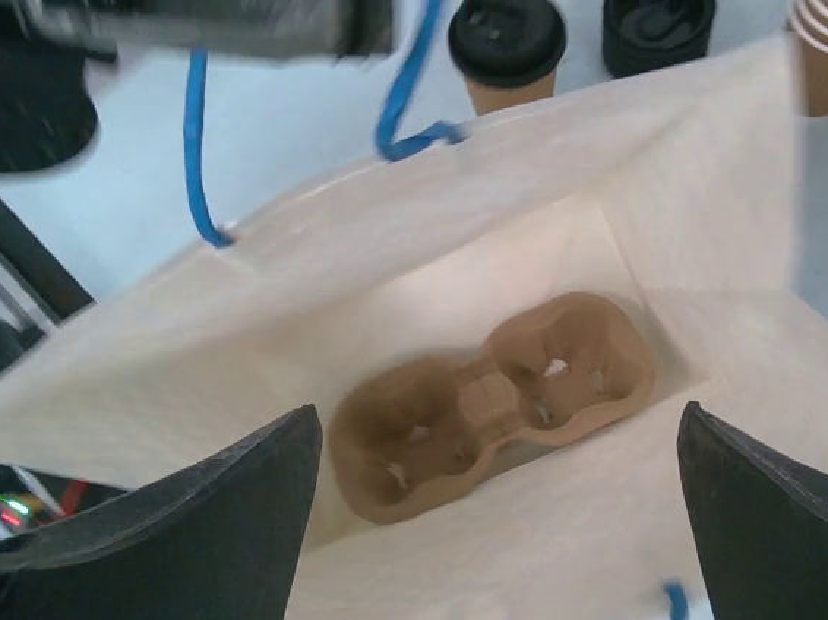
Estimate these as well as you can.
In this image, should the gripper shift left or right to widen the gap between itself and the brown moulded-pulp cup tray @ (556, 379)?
Left.
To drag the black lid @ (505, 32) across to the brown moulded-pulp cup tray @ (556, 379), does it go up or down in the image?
Down.
